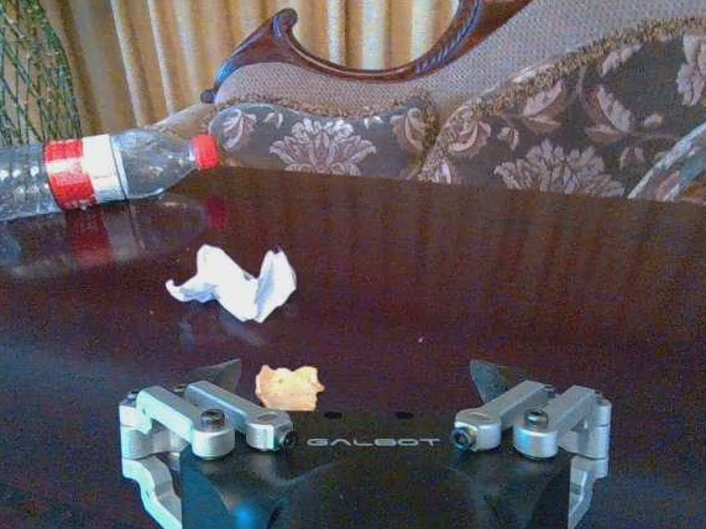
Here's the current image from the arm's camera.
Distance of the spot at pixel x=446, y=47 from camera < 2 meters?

yep

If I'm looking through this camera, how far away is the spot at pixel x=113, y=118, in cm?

About 248.9 centimeters.

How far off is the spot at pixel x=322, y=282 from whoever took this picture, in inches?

Its depth is about 12.8 inches.

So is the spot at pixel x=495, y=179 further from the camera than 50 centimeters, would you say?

yep

